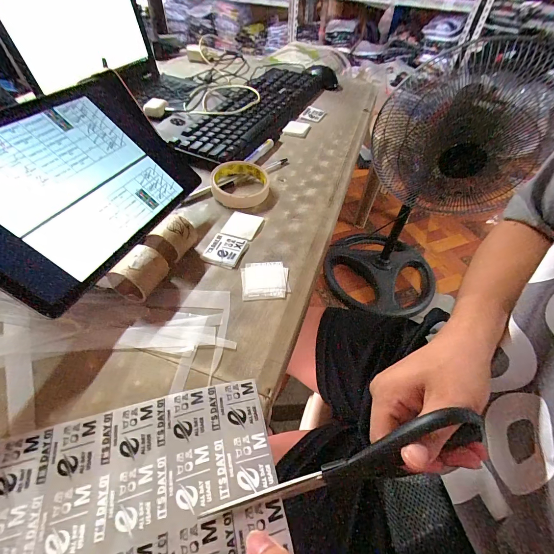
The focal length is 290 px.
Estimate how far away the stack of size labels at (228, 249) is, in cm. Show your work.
Opposite edges: (201, 257), (248, 243)
Actual size ~ 6.1 cm
Size in the image = sqrt((248 - 201)**2 + (257 - 243)**2) = 49 px
Distance = focal length * actual size / size in the image = 290 * 6.1 / 49 = 36.1 cm
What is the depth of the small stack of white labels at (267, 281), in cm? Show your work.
Opposite edges: (241, 280), (288, 280)
Actual size ~ 5.4 cm
Size in the image = 288 - 241 = 47 px
Distance = focal length * actual size / size in the image = 290 * 5.4 / 47 = 33.3 cm
